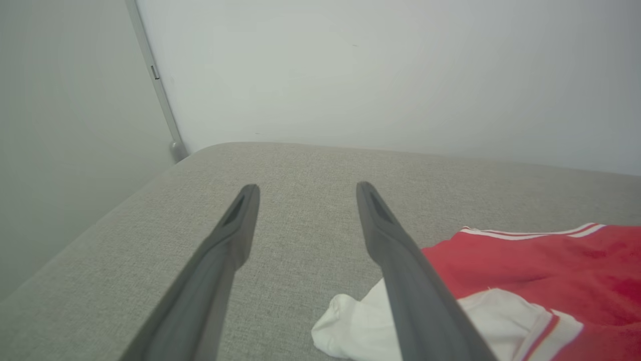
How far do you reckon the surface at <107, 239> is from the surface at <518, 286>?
~16.3 inches

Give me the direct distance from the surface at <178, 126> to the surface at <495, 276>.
~33.5 inches

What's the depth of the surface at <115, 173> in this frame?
~23.4 inches

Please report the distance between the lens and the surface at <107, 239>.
~10.9 inches

